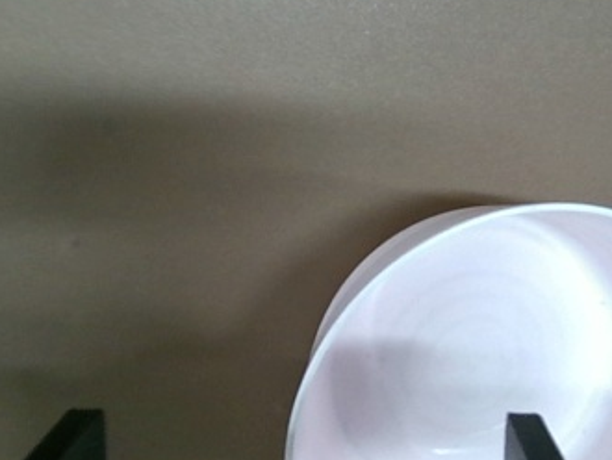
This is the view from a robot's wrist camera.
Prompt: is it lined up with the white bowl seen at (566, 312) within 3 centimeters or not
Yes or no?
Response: No.

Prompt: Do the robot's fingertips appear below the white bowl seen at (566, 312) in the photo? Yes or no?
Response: Yes.

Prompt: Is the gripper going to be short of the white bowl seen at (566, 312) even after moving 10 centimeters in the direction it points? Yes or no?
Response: No.

